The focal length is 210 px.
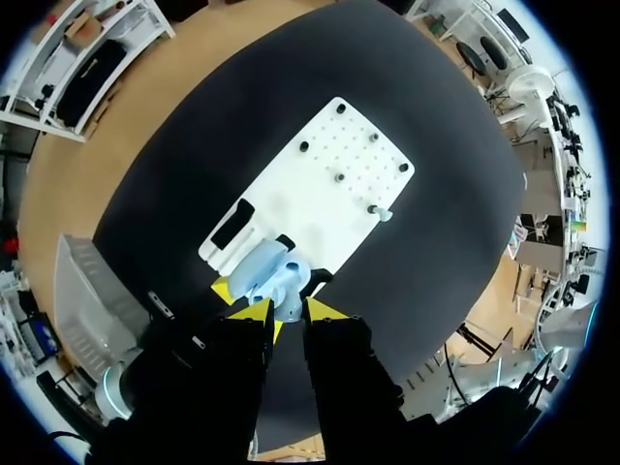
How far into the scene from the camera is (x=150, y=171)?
0.821 ft

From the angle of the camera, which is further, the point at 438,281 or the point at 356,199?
the point at 438,281

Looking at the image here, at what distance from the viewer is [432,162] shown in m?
0.268

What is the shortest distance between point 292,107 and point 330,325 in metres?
0.274

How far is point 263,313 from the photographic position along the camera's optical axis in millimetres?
93

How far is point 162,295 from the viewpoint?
260 millimetres

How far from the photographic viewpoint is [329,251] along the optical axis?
0.263 metres

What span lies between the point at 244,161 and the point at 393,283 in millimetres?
276

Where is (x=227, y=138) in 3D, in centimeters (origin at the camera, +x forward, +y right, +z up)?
(25.4, -9.6, 12.2)

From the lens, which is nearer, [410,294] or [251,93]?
[251,93]

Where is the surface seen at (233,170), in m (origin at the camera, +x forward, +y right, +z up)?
(0.257, -0.083, 0.075)

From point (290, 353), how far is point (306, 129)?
326 mm

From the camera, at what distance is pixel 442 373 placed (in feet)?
1.201

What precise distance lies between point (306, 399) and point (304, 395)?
14 millimetres

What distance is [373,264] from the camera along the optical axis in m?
0.272

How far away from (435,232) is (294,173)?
0.781ft

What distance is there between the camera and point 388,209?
0.880ft

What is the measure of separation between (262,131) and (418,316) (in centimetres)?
38.3

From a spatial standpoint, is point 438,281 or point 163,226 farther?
point 438,281

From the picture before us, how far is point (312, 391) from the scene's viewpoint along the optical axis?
279 mm

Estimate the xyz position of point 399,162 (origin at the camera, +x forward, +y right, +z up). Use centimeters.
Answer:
(26.1, 14.9, 9.3)
